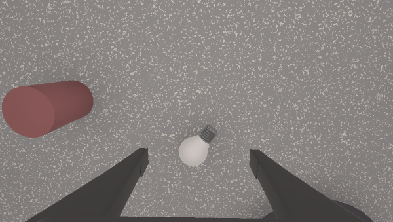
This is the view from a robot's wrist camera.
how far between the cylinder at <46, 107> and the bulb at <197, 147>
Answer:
10.9 cm.
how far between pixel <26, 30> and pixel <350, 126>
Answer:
29.2 cm.
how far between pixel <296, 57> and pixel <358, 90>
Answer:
6.3 cm.
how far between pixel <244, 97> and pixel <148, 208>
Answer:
14.4 cm.
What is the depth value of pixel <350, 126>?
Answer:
19.2 cm.
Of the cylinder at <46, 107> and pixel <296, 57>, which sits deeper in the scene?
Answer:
Pixel <296, 57>.
